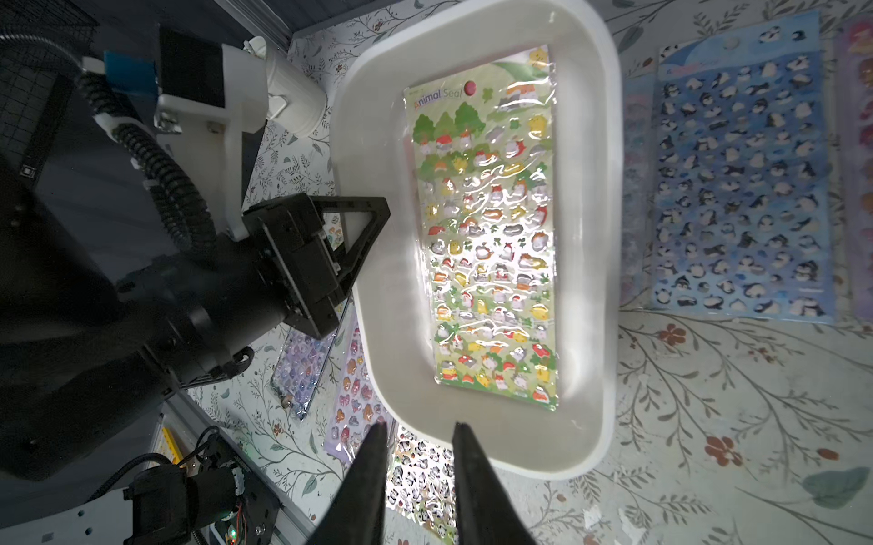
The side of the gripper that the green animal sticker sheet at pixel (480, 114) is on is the right.
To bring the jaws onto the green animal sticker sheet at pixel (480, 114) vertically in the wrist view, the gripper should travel 8.2cm up.
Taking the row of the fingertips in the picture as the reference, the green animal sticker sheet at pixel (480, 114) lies above it.
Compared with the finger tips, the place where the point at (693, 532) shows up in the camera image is lower.
